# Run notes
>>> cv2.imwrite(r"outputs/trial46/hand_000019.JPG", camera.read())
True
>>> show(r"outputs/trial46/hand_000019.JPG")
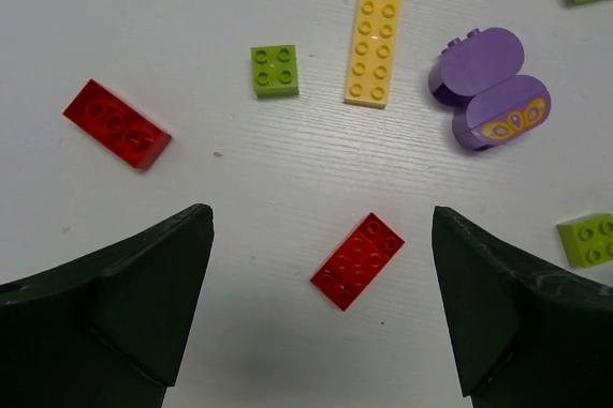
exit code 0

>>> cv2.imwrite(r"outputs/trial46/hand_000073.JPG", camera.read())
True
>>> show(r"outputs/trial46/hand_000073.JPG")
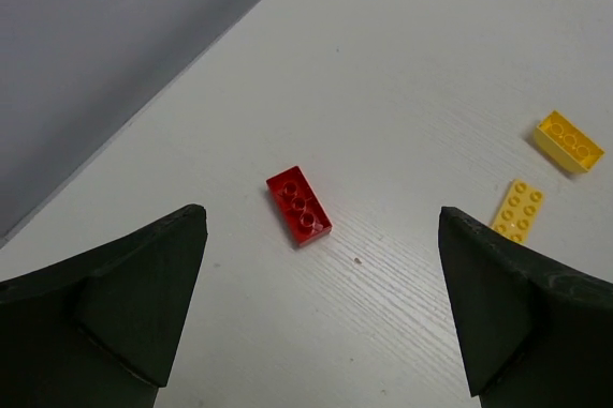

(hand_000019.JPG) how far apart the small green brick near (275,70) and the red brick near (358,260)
Approx. 14.5 cm.

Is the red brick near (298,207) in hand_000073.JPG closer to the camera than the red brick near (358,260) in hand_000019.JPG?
Nope.

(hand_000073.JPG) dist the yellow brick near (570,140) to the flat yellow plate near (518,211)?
Approx. 9.6 cm.

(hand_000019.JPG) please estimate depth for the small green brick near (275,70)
Approx. 29.8 cm.

